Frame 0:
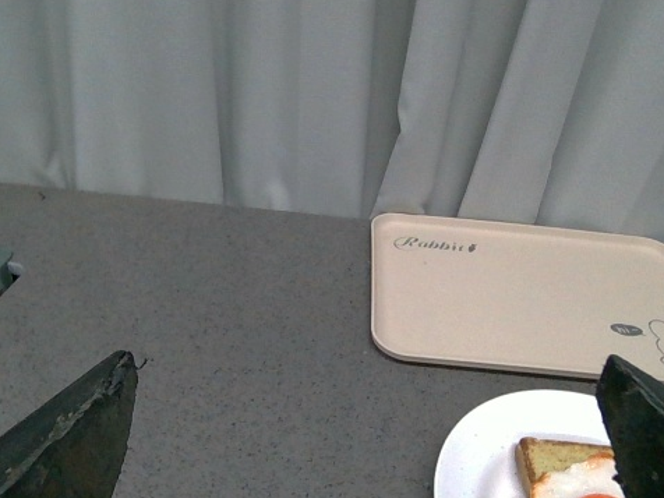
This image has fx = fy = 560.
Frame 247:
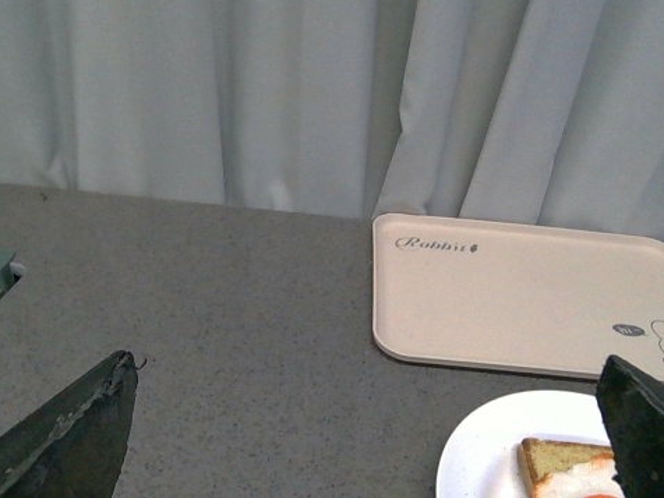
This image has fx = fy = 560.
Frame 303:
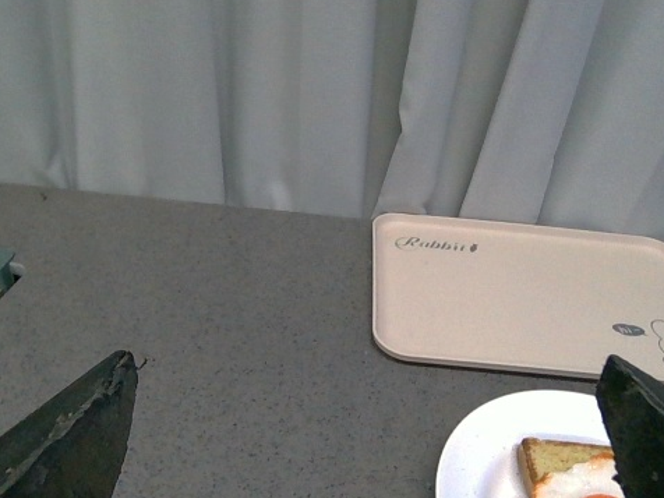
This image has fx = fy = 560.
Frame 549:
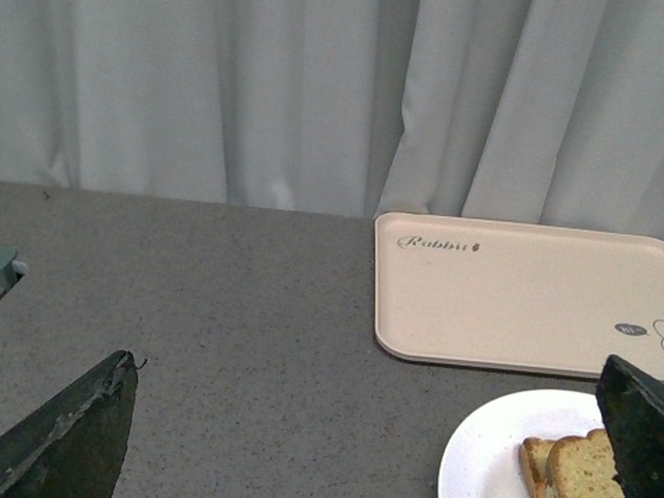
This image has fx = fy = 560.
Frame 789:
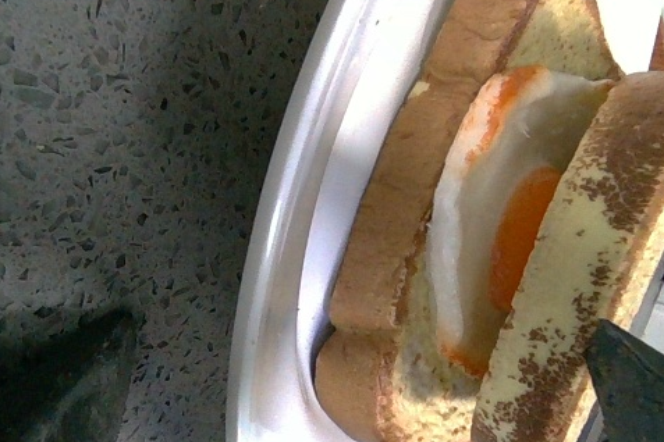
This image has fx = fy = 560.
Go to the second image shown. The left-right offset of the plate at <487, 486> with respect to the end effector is one hundred thirteen millimetres to the right.
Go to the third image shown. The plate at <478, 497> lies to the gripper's right.
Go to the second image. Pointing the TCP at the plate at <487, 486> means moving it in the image down.
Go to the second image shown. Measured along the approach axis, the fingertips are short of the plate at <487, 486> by one hundred seventy-eight millimetres.
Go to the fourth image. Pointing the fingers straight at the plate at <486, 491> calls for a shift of one hundred ten millimetres to the right and two hundred fifty-five millimetres down.
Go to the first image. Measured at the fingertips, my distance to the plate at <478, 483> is three hundred twenty-eight millimetres.
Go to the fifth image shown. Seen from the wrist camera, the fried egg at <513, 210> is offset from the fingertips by thirty-six millimetres to the right.
